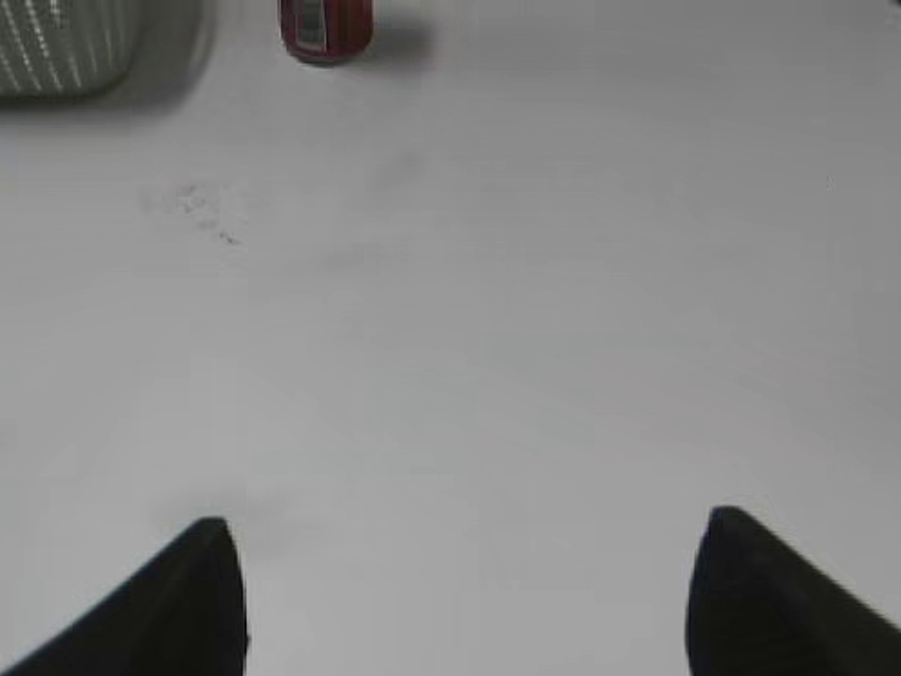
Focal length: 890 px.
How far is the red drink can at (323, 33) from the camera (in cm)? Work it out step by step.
Real span ≈ 5.2 cm
Endpoints: (281, 33), (372, 33)
Span in pixels = 372 − 281 = 91 px
Distance from the camera = focal length × real span ÷ span in pixels = 890 × 5.2 ÷ 91 = 50.9 cm
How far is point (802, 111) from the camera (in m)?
0.53
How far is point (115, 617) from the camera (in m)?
0.09
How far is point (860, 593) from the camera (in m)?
0.35
